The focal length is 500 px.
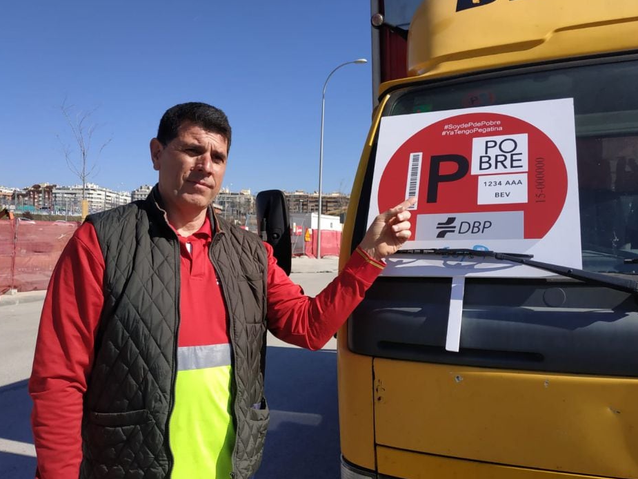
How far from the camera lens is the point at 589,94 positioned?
73.1 inches

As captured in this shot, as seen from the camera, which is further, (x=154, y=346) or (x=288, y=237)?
(x=288, y=237)

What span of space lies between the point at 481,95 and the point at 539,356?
3.54ft

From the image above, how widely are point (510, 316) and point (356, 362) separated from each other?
1.69 feet

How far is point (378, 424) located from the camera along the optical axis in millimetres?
1608

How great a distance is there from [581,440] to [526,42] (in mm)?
1492

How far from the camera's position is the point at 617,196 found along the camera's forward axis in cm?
171

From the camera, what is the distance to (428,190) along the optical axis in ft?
5.78

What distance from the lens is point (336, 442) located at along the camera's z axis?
14.2 feet

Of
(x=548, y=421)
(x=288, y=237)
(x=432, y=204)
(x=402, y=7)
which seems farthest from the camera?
(x=402, y=7)

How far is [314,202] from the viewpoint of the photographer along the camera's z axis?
7547 cm

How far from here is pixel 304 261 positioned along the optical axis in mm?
28288

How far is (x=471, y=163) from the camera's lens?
1.75m

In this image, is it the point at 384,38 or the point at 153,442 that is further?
the point at 384,38

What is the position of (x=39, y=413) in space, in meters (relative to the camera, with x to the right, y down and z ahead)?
(-0.83, 0.52, 1.49)

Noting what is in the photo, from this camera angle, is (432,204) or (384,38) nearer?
(432,204)

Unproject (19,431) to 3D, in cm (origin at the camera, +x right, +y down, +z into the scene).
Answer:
(-267, 171, 448)

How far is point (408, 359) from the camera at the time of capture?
1.57 m

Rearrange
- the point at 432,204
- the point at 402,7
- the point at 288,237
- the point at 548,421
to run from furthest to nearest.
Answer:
the point at 402,7 > the point at 288,237 > the point at 432,204 > the point at 548,421

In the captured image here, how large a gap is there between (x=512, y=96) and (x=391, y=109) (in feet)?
1.59

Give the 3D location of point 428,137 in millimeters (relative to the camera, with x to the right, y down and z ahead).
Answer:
(416, -389, 1870)

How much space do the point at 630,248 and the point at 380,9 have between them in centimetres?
204

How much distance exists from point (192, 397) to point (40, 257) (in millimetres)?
13845
